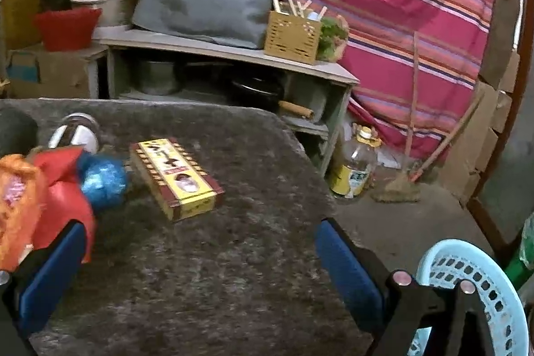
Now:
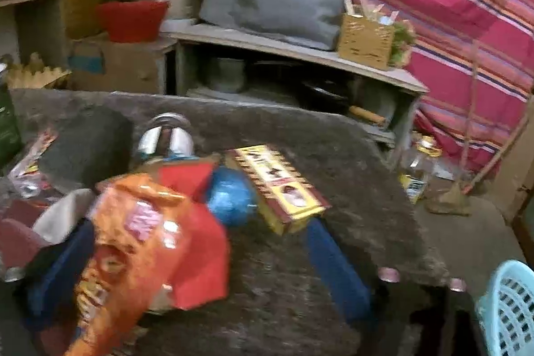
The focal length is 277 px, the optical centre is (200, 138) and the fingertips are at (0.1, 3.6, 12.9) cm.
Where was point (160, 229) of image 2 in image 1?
[24, 197]
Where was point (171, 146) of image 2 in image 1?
[72, 141]
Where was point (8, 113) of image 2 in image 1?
out of view
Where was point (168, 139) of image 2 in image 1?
[71, 135]
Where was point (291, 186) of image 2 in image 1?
[186, 173]
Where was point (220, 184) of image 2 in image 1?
[93, 167]
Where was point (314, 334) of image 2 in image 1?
[200, 313]
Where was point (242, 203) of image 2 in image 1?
[112, 184]
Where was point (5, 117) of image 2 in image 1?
out of view
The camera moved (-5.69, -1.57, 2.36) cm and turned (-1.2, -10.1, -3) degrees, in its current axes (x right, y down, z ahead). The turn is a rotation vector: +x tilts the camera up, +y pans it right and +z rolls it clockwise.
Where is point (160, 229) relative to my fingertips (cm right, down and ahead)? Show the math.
Same point in image 1: (24, 197)
Lens distortion: too large to triangulate
Depth ≈ 12.1 cm
Right of the camera ≈ -1.8 cm
Down from the camera ≈ 4.2 cm
Offset = (right, down, depth) - fingertips = (-1.8, 4.2, 12.1) - (0.1, 3.6, 12.9) = (-1.9, 0.6, -0.8) cm
Is that point where the fingertips would close? yes
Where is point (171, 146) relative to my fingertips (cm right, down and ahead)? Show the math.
Same point in image 1: (72, 141)
Lens distortion: too large to triangulate
Depth ≈ 26.6 cm
Right of the camera = (x - centre x) * depth / focal length = (171 - 200) * 26.6 / 277 = -2.8 cm
Down from the camera = (y - centre y) * depth / focal length = (146 - 138) * 26.6 / 277 = 0.8 cm
Offset = (right, down, depth) - fingertips = (-2.8, 0.8, 26.6) - (0.1, 3.6, 12.9) = (-2.9, -2.8, 13.7) cm
Is that point where the fingertips would close? no
